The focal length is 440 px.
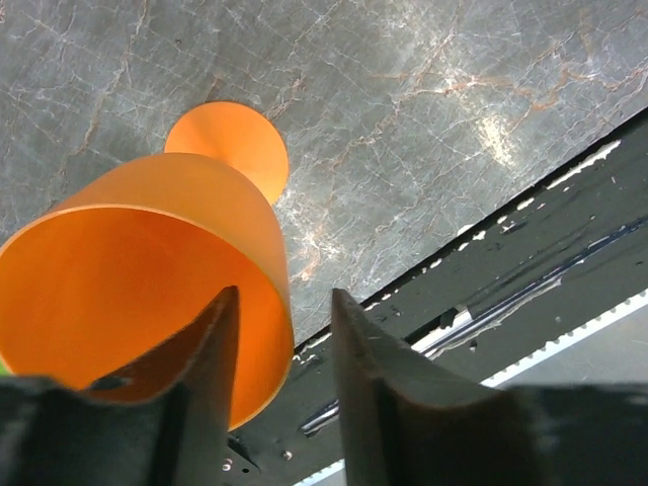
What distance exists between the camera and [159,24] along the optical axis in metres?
0.226

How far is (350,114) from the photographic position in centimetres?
25.4

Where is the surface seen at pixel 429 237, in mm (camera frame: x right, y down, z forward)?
(69, -4, 294)

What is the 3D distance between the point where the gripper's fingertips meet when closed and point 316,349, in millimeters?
194

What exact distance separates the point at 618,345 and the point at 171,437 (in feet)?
1.238

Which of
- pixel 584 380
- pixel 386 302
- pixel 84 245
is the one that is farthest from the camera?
pixel 584 380

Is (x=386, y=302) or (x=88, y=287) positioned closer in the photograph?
(x=88, y=287)

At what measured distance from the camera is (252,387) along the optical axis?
0.136 m

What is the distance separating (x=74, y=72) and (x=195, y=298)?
156 mm

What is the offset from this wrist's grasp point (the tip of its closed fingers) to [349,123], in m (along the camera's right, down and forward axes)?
(0.027, -0.089, 0.107)

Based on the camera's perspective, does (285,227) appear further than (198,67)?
Yes

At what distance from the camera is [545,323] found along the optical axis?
1.073 ft

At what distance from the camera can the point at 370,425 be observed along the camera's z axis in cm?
8.0

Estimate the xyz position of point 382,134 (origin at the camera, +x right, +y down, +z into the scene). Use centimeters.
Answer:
(3.4, -6.4, 26.0)

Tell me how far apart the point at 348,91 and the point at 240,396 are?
179 mm

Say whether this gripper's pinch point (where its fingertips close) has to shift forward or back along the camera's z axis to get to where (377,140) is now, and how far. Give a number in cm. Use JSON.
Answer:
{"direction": "forward", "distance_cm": 11.3}

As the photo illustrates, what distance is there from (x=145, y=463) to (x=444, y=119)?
0.808ft

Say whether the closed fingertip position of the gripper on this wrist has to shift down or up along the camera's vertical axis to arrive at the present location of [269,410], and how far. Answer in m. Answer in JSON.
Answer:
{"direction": "down", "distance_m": 0.119}

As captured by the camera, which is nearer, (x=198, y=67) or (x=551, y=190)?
(x=198, y=67)

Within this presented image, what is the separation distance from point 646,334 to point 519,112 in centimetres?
20.8

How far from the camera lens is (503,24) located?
0.779 ft

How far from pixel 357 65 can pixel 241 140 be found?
3.06 inches

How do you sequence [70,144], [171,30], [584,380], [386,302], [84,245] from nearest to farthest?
1. [84,245]
2. [171,30]
3. [70,144]
4. [386,302]
5. [584,380]

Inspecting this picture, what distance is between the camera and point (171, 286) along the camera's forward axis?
17.6 centimetres

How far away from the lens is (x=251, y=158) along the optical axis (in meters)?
0.260

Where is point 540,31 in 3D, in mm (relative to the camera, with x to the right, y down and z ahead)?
(115, -113, 241)

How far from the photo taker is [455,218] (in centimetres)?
28.8
